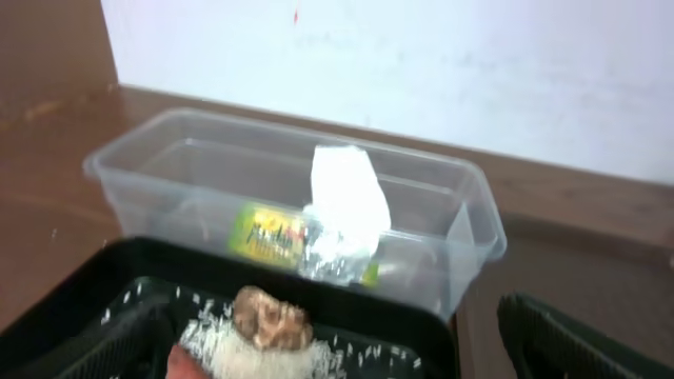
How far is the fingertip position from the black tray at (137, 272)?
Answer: The black tray at (137, 272) is 0.255 metres away.
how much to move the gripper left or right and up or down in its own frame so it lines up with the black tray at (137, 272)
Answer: You'd move 0.169 metres to the left and 0.114 metres down.
